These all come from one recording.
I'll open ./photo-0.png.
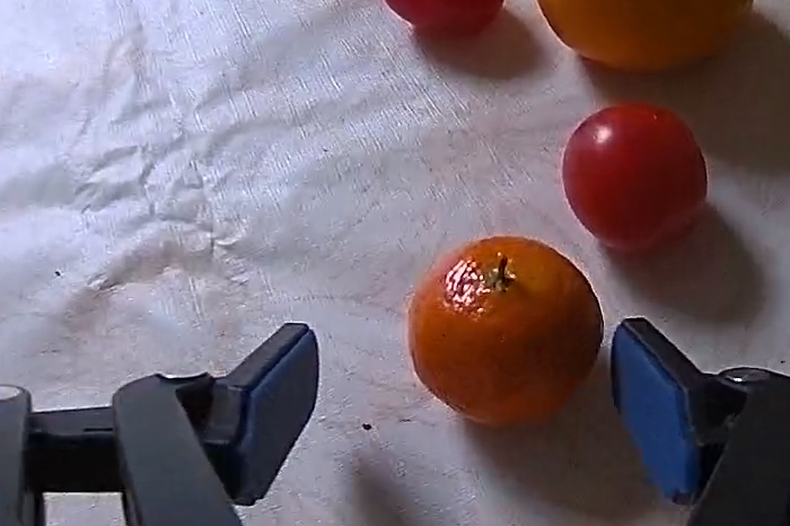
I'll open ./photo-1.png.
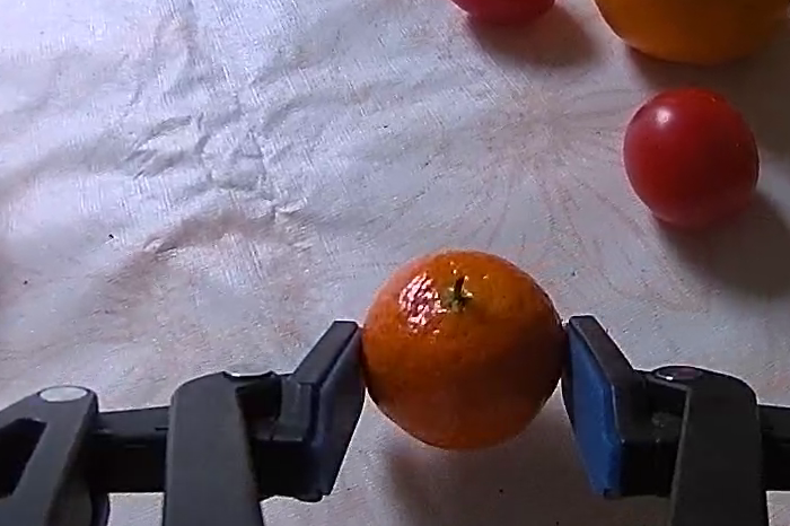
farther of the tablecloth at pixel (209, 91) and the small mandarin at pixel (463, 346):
the tablecloth
